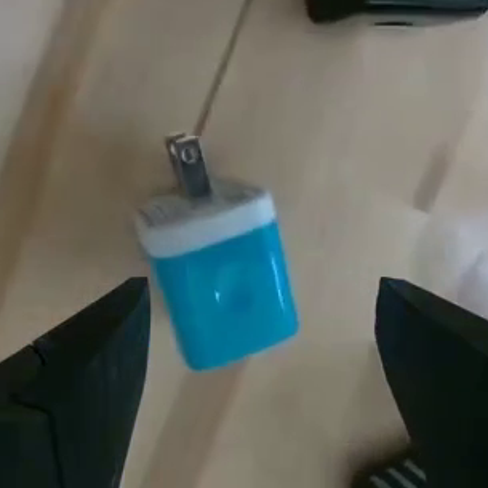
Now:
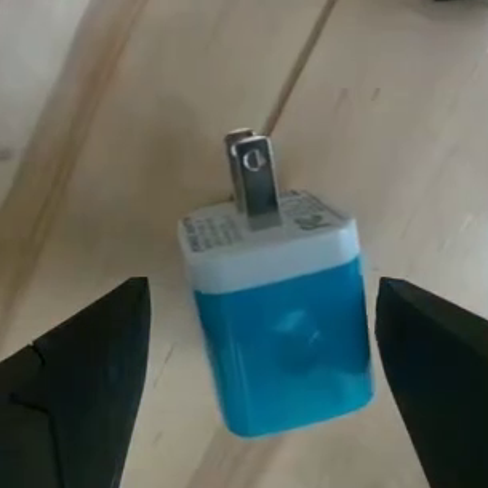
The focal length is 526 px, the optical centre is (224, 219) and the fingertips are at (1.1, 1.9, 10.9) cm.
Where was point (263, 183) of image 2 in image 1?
[198, 172]
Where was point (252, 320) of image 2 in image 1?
[197, 275]
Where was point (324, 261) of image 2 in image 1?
[248, 225]
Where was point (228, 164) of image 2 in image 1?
[168, 160]
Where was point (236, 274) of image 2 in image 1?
[182, 241]
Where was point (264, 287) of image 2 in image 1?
[204, 249]
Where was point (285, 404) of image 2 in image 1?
[229, 339]
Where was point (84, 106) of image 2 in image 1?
[48, 123]
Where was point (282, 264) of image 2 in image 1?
[216, 231]
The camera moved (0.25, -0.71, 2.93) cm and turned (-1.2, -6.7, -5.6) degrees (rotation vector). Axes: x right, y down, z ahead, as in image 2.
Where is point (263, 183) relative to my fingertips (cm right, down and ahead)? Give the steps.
Match in image 1: (198, 172)
Lens distortion: small
Corrected for the turn = (198, 172) rotated by (1.2, 6.7, 5.6) degrees = (265, 161)
Parallax in y = 161 − 183 = -22 px
Pixels from centre = 161 − 219 = -58 px
Depth = (focal length × move down − pixels from centre × move ahead) ÷ parallax = (526 × (-0.71) − (-58) × 2.93) ÷ (-22) = (-373.46 − (-169.94)) ÷ (-22) = -203.52 ÷ (-22) = 9.3 cm
Right of the camera = (x − centre x) × depth ÷ focal length = (263 − 224) × 9.3 ÷ 526 = 0.7 cm
Down from the camera = (y − centre y) × depth ÷ focal length = (183 − 219) × 9.3 ÷ 526 = -0.6 cm
Offset = (right, down, depth) − fingertips = (0.7, -0.6, 9.3) − (1.1, 1.9, 10.9) = (-0.4, -2.5, -1.6) cm
Would the fingertips close on that exact spot? no
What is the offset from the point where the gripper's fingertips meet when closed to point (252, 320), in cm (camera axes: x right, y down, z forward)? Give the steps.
Match in image 1: (197, 275)
Lens distortion: small
Corrected for the turn = (197, 275) rotated by (1.2, 6.7, 5.6) degrees = (254, 264)
Parallax in y = 264 − 320 = -56 px
Pixels from centre = 264 − 219 = 45 px
Depth = (focal length × move down − pixels from centre × move ahead) ÷ parallax = (526 × (-0.71) − 45 × 2.93) ÷ (-56) = (-373.46 − 131.85) ÷ (-56) = -505.31 ÷ (-56) = 9.0 cm
Right of the camera = (x − centre x) × depth ÷ focal length = (252 − 224) × 9.0 ÷ 526 = 0.5 cm
Down from the camera = (y − centre y) × depth ÷ focal length = (320 − 219) × 9.0 ÷ 526 = 1.7 cm
Offset = (right, down, depth) − fingertips = (0.5, 1.7, 9.0) − (1.1, 1.9, 10.9) = (-0.6, -0.2, -1.9) cm
Would the fingertips close on that exact spot? yes
